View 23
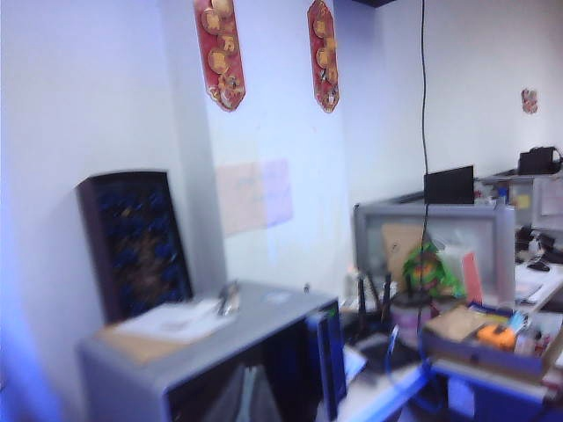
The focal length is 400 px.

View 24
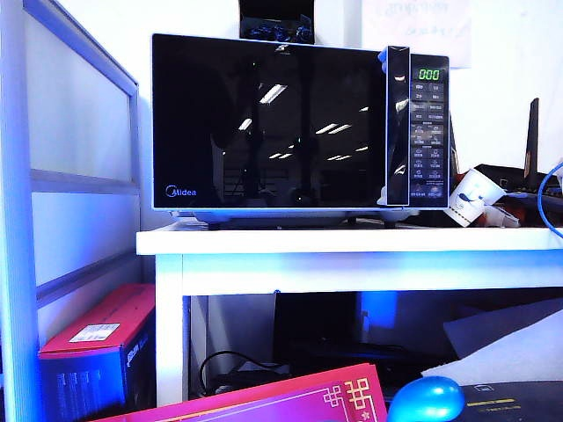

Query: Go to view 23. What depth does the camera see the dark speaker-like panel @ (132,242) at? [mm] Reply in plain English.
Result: Estimated at 1086 millimetres.
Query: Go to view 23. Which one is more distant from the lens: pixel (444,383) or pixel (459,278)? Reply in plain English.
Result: Pixel (459,278), I'd say.
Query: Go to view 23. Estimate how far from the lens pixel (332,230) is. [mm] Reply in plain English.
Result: 1487 millimetres.
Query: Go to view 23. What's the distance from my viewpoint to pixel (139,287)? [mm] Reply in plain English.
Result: About 1072 millimetres.
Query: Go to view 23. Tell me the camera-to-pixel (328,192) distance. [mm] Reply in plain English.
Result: 1470 millimetres, roughly.
